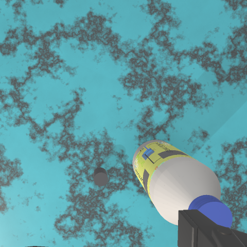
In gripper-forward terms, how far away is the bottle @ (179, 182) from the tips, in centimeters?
Estimated 11.0 centimeters.

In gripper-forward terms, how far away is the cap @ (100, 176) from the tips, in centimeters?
Estimated 21.9 centimeters.

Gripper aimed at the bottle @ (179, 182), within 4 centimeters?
no

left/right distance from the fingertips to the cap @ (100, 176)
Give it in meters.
0.025 meters to the right to line up with the cap @ (100, 176).

